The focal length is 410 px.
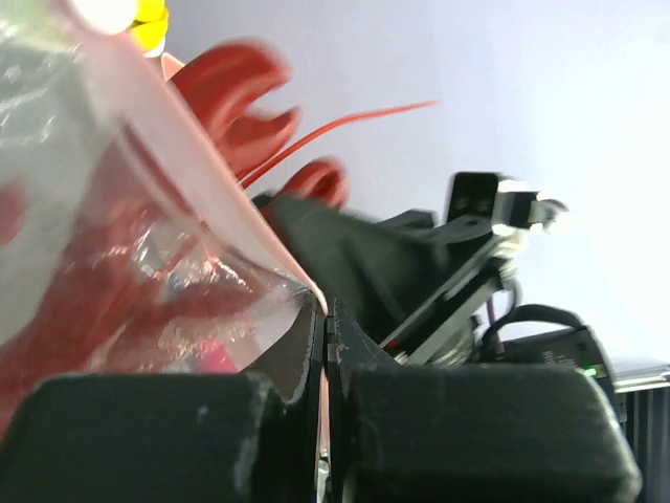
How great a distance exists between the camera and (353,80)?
0.754 metres

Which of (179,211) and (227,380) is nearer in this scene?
(227,380)

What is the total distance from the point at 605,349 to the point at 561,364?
0.811 m

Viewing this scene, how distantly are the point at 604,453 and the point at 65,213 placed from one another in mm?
184

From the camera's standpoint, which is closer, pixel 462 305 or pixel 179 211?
pixel 179 211

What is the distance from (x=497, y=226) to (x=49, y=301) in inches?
9.07

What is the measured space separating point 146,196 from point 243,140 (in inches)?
1.78

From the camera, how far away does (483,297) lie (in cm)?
21.2

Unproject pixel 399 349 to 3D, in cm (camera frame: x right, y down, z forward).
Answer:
(3.0, 4.6, 19.6)

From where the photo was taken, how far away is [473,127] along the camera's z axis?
2.510 ft

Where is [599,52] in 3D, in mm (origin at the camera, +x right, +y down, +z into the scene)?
(460, -351, 710)

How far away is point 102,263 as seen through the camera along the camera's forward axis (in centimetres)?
16.2

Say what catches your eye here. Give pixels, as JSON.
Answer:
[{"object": "zipper", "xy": [199, 168]}]

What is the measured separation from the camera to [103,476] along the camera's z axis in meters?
0.029

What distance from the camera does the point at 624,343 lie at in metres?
0.873

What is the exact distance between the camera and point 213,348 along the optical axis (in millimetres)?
165

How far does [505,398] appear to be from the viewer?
3.3 centimetres

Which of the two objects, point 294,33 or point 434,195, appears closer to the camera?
point 294,33
